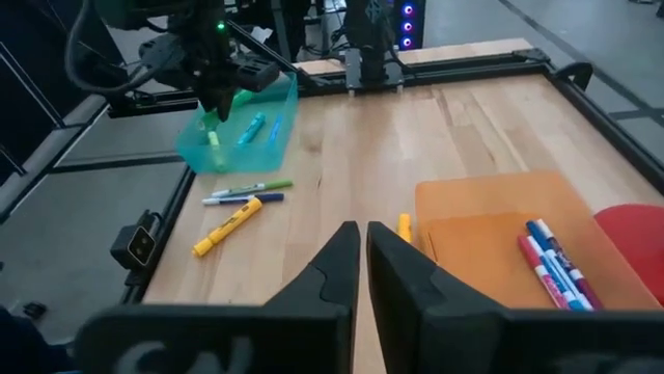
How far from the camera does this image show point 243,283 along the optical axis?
44.8cm

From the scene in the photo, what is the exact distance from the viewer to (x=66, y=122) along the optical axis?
2694 millimetres

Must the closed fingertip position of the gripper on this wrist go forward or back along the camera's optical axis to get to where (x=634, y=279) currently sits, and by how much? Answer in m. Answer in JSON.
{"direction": "forward", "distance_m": 0.208}

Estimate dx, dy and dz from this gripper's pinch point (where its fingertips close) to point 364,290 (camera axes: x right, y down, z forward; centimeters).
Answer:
(2.8, 10.6, 30.9)

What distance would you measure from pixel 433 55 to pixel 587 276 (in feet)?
2.118

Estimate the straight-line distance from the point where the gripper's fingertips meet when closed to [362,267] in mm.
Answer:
346

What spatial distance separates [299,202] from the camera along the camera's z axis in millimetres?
543

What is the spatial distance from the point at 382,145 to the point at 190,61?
0.347 metres

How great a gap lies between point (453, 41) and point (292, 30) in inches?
60.09

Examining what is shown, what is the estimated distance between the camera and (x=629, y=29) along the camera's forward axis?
8.916ft

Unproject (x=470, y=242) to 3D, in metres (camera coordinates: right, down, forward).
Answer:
(0.180, 0.070, 0.445)

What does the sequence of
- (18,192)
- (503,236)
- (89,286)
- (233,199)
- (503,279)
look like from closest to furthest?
(503,279), (503,236), (233,199), (89,286), (18,192)

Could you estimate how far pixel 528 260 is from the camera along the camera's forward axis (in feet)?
1.362

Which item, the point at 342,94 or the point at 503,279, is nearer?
the point at 503,279

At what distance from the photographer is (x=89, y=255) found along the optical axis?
5.362 feet

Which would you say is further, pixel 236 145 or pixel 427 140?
pixel 427 140

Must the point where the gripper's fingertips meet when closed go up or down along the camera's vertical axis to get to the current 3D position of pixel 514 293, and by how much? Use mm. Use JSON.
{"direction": "down", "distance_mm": 102}

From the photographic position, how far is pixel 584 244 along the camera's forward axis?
1.284 feet

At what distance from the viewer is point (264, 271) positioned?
0.456 meters

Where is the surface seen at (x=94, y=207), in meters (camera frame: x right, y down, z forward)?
(-1.345, 0.102, 1.900)

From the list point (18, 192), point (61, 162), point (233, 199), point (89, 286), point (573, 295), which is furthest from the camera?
point (61, 162)

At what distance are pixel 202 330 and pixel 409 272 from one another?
4.7cm

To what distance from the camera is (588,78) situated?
672mm

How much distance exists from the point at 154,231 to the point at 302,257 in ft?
0.801

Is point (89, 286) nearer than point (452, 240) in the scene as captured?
No

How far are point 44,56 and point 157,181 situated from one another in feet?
5.276

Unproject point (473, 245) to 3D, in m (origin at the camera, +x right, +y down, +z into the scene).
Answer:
(0.183, 0.074, 0.442)
